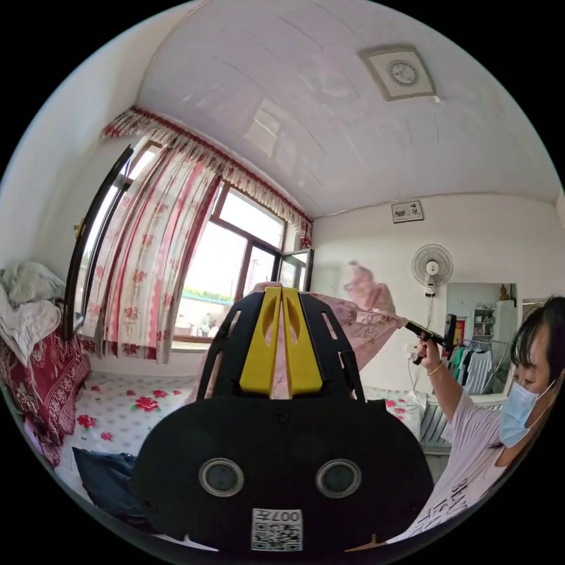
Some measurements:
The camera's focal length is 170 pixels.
Checking: how far is the point at (220, 181) from my camera right now? Report lengths in metres. Digits only.
=> 2.07
Which sits closer to the camera, the point at (315, 236) or the point at (208, 203), in this frame?
=> point at (208, 203)
Report the point-to-point distance between the point at (244, 230) and the point at (303, 170). Report lengths in metres. Digits only.
=> 1.35
Which has the larger depth value, the point at (282, 173) or the point at (340, 260)?
=> point at (340, 260)
Which one's nearer, the point at (244, 230) or the point at (303, 170)?
=> point at (303, 170)
How far would I have to move to get from the point at (340, 260) to the point at (220, 181) in a straight line? Report lengths in metres. Digits only.
=> 2.35
